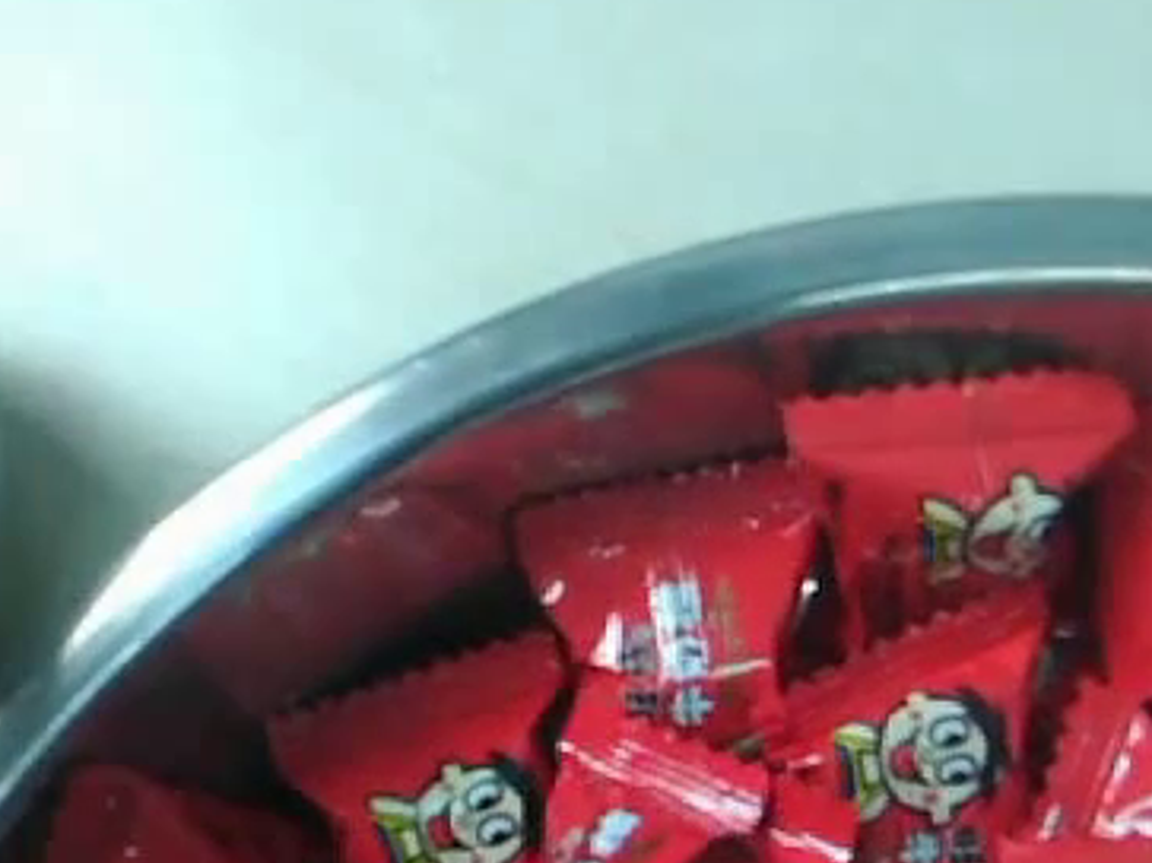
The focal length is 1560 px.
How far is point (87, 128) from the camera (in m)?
0.181
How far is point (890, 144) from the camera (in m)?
0.171
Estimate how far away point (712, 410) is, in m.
0.140
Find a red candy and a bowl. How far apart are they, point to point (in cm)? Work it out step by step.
Red candy: pixel (671, 575), depth ≈ 14.5 cm
Bowl: pixel (347, 553), depth ≈ 13.9 cm
Gap across the image ≈ 2.9 cm
Depth gap = 14.5 - 13.9 = 0.6 cm
Total distance = √(gap across the image² + depth gap²) = √(2.9² + 0.6²) = 3.0 cm
